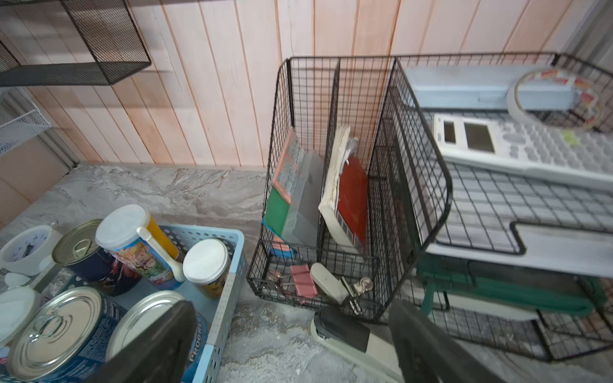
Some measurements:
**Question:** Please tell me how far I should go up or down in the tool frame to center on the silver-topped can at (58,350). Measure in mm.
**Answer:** Down: 158mm.

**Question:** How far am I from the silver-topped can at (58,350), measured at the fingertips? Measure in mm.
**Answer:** Approximately 306mm.

